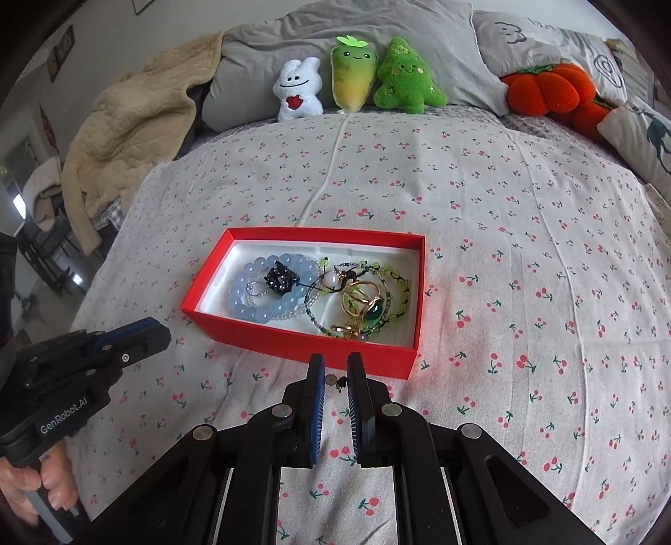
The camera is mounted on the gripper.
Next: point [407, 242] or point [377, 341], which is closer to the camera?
point [377, 341]
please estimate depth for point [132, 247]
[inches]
15.2
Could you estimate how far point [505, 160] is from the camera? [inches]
10.9
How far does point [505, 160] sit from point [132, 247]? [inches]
26.0
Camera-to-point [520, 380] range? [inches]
5.8
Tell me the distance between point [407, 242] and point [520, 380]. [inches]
5.4
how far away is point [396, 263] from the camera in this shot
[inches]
7.4
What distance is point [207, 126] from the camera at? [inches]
26.4
